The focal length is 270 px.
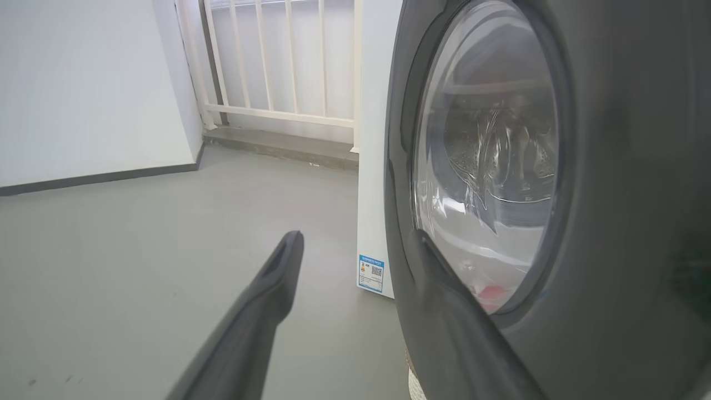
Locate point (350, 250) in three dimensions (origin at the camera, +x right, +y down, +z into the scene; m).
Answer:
(-0.016, 0.198, 0.920)

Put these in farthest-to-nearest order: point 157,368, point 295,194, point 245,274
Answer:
point 295,194 → point 245,274 → point 157,368

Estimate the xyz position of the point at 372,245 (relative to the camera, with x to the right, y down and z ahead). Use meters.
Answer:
(0.044, 0.129, 0.659)

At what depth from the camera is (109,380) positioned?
0.536 metres

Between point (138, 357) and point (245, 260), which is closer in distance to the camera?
point (138, 357)

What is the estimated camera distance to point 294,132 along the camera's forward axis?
1602mm

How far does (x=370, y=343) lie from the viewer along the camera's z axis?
0.627 m

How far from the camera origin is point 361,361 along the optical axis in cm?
58.9

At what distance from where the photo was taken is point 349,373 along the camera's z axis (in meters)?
0.567

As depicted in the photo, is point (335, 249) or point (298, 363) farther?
point (335, 249)

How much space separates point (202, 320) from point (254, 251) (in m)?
0.270

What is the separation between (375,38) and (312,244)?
69.0cm

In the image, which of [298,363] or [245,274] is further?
[245,274]

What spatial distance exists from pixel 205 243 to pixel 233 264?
0.167 metres

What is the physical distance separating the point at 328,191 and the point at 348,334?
72.7 cm

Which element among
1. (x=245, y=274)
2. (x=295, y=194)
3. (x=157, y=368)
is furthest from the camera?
(x=295, y=194)

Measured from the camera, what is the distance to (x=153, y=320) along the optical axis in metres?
0.674

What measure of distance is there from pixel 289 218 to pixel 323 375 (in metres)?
0.632

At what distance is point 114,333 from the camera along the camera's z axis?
24.77 inches

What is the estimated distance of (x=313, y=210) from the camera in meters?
1.152

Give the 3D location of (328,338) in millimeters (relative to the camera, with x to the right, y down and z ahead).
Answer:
(-63, 348, 642)

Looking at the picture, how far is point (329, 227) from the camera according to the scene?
1042 millimetres

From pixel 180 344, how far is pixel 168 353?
29mm
